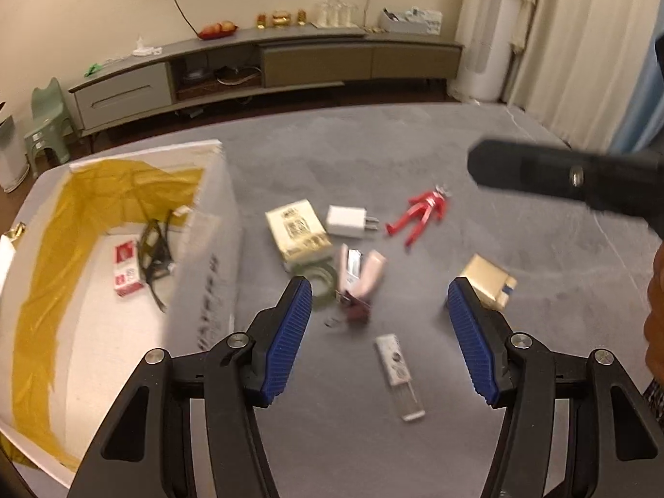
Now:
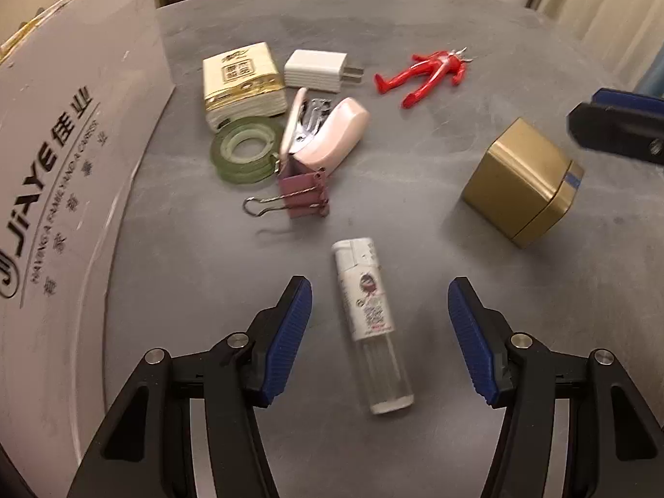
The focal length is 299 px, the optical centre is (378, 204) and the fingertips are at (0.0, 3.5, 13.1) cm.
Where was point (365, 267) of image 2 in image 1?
[394, 349]
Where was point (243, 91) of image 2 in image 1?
[306, 247]
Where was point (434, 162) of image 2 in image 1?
[428, 282]
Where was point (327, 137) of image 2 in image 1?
[365, 279]
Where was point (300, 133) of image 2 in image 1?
[349, 277]
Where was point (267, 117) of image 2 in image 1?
[322, 261]
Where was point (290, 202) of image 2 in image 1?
[351, 319]
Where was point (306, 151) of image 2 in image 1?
[354, 288]
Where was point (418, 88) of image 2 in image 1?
[415, 228]
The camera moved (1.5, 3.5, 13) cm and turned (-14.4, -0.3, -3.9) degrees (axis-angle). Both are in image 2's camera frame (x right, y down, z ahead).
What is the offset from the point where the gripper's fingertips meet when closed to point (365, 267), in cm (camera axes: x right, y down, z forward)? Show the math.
Same point in image 1: (394, 349)
Lens distortion: small
Without the rotation = (394, 349) rotated by (14.4, 0.3, 3.9) degrees = (388, 265)
Parallax in x = 388 - 365 = 23 px
Pixels from centre = 388 - 378 = 10 px
Depth = (focal length * move right - pixels from centre * move ahead) / parallax = (299 * 1.5 - 10 * 13) / 23 = (448.5 - 130) / 23 = 318.5 / 23 = 13.8 cm
Right of the camera = (x - centre x) * depth / focal length = (365 - 378) * 13.8 / 299 = -0.6 cm
Down from the camera = (y - centre y) * depth / focal length = (267 - 204) * 13.8 / 299 = 2.9 cm
Offset = (right, down, depth) - fingertips = (-0.6, 2.9, 13.8) - (0.0, 3.5, 13.1) = (-0.6, -0.6, 0.7) cm
Would the fingertips close on that exact spot? maybe
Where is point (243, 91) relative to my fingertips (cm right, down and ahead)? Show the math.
Same point in image 1: (306, 247)
Lens distortion: too large to triangulate
Estimated depth: about 16.9 cm
Right of the camera: about -8.8 cm
Down from the camera: about -7.3 cm
Offset = (right, down, depth) - fingertips = (-8.8, -7.3, 16.9) - (0.0, 3.5, 13.1) = (-8.8, -10.8, 3.8) cm
Would the fingertips close on that exact spot? no
